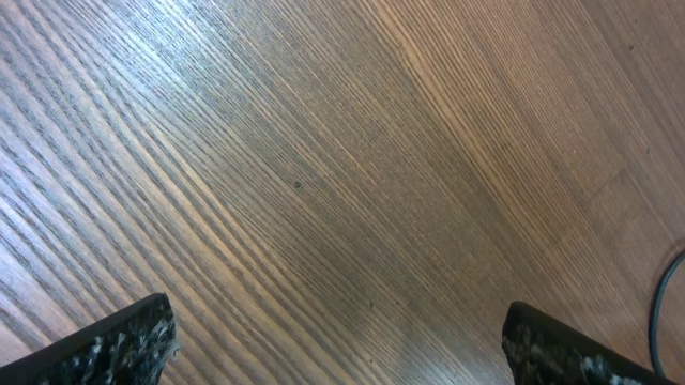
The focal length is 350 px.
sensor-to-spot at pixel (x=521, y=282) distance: 0.222m
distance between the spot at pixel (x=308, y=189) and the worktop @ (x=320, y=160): 0.016m
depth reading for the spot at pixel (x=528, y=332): 0.085m
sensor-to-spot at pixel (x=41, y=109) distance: 0.144m
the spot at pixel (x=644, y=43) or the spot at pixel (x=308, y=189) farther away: the spot at pixel (x=644, y=43)
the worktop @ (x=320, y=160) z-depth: 0.180m
